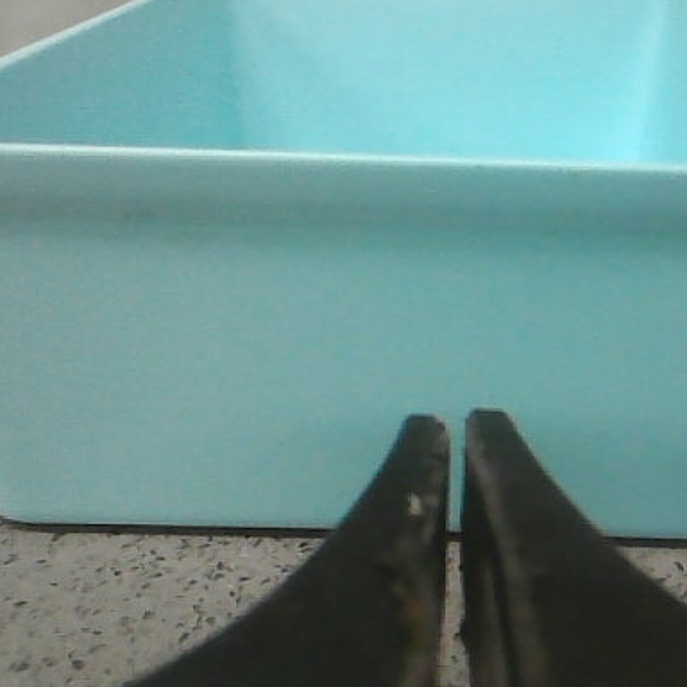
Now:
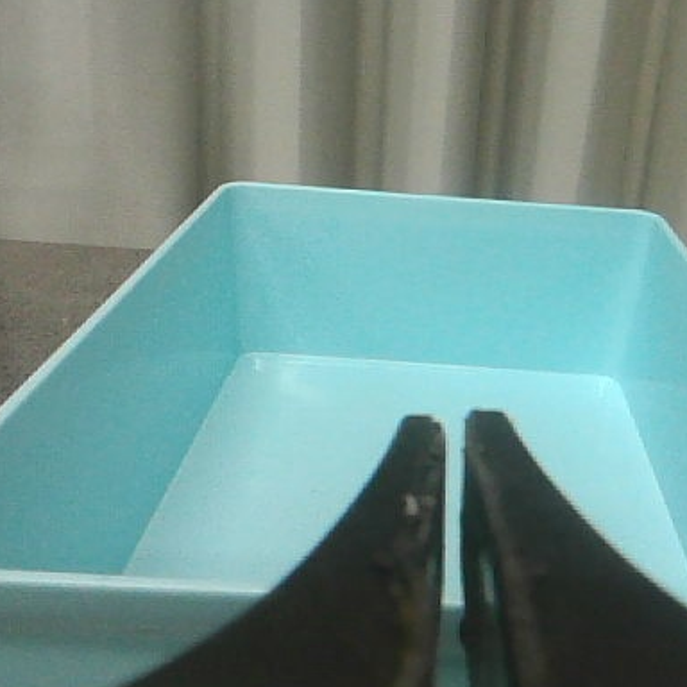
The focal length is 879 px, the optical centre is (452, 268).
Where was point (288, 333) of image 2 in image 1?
[292, 132]
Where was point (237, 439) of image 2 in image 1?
hidden
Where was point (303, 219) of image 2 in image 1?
[300, 3]
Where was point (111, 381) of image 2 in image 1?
[105, 100]
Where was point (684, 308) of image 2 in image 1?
out of view
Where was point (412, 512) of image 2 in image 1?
on the gripper
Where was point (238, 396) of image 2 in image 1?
hidden
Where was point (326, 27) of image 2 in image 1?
out of view
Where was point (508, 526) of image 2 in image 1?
on the gripper
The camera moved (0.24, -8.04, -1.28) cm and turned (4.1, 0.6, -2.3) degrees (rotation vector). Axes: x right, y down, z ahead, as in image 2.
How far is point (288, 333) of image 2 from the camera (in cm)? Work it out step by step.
Match in image 1: (292, 132)
Lens distortion: small
Without the rotation = (292, 132) rotated by (-4.1, -0.6, 2.3) degrees = (288, 189)
Shift in y = 189 - 333 = -144 px
Pixels from centre = 189 - 268 = -79 px
Depth = (focal length · move down - pixels from centre · move ahead) / shift = (879 · (-8.04) - (-79) · (-1.28)) / (-144) = (-7067.16 - 101.12) / (-144) = -7168.28 / (-144) = 49.8 cm
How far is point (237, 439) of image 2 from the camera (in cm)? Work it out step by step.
Match in image 1: hidden, so can't triangulate
Depth ≈ 42.0 cm
